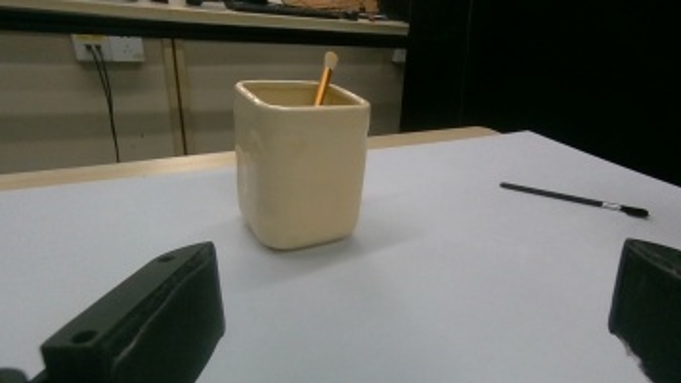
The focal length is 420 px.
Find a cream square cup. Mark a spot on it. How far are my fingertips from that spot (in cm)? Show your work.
Where the fingertips would meet: at (411, 257), depth ≈ 11.4 cm
Cream square cup: at (299, 140), depth ≈ 26.8 cm
Forward = object depth - fingertip depth = 26.8 - 11.4 = 15.4 cm
Right of the fingertips ≈ -5.9 cm
Down from the fingertips ≈ -6.5 cm
Total distance = sqrt(forward^2 + right^2 + down^2) = sqrt(15.4^2 + (-5.9)^2 + (-6.5)^2) = 17.7 cm
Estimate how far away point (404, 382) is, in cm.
22.1
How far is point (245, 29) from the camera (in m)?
1.032
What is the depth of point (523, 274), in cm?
32.7
